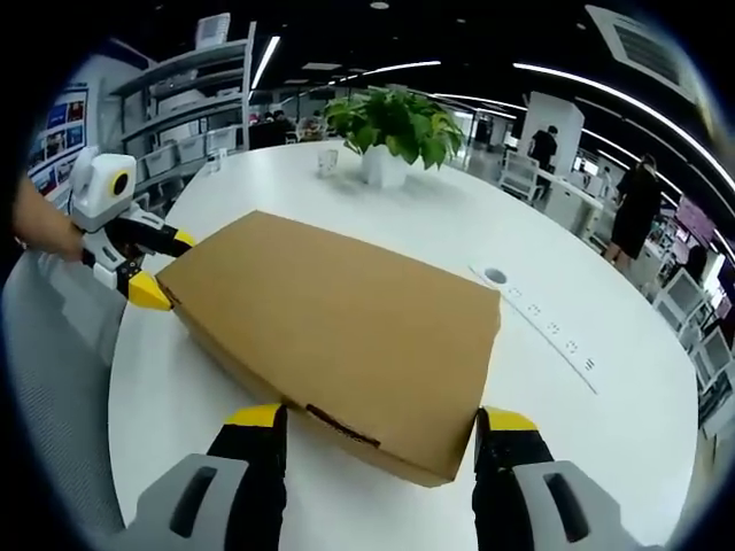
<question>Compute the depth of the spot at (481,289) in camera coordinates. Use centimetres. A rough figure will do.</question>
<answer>18 cm.</answer>
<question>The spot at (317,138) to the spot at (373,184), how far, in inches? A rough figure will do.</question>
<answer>219 in.</answer>
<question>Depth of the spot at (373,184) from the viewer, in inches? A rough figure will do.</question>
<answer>26 in.</answer>
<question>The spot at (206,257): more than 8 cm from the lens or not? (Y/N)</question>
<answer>Y.</answer>
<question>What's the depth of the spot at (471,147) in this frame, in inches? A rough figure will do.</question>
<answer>189 in.</answer>
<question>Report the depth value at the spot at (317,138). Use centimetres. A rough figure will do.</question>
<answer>481 cm.</answer>
